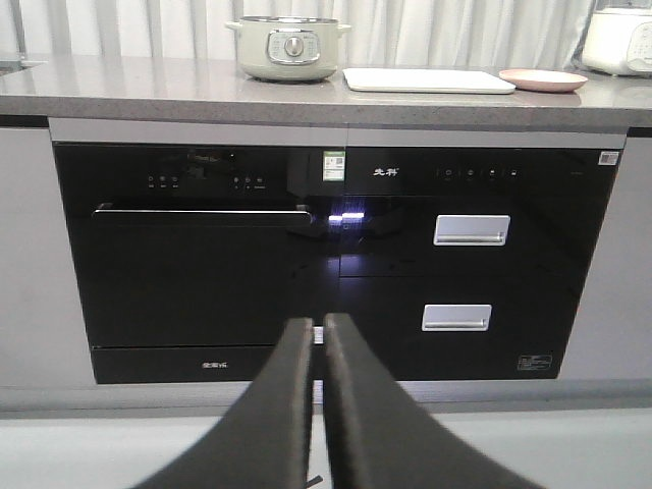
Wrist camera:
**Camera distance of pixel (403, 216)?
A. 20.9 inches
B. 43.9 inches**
B. 43.9 inches

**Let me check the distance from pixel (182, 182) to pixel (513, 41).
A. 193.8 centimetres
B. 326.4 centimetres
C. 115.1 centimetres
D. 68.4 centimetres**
C. 115.1 centimetres

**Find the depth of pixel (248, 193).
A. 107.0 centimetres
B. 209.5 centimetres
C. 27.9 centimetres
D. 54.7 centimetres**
A. 107.0 centimetres

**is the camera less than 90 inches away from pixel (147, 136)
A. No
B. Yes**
B. Yes

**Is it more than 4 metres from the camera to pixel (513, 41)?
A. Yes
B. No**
B. No

